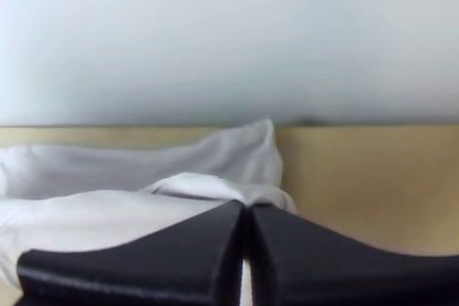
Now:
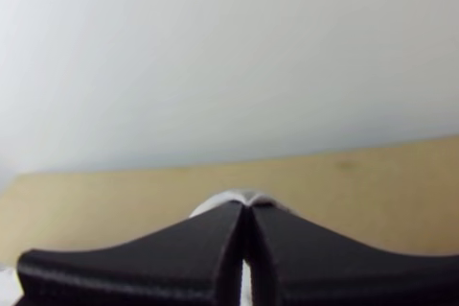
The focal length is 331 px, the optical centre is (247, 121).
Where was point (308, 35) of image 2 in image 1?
[269, 0]
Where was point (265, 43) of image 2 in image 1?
[217, 5]
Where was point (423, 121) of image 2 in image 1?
[390, 100]
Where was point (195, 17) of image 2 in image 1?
out of view
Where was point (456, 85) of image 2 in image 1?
[434, 71]
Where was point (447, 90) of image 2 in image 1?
[423, 74]
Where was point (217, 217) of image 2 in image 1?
on the gripper
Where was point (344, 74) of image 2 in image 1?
[308, 45]
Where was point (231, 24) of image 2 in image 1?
out of view
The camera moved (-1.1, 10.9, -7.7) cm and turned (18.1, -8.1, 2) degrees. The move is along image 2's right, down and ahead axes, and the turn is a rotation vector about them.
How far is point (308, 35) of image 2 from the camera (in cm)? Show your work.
Match in image 1: (269, 0)
Lens distortion: too large to triangulate
Depth by eye: about 50.1 cm
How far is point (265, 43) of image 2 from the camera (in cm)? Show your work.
Match in image 1: (217, 5)
Lens distortion: too large to triangulate
Depth by eye: about 51.9 cm
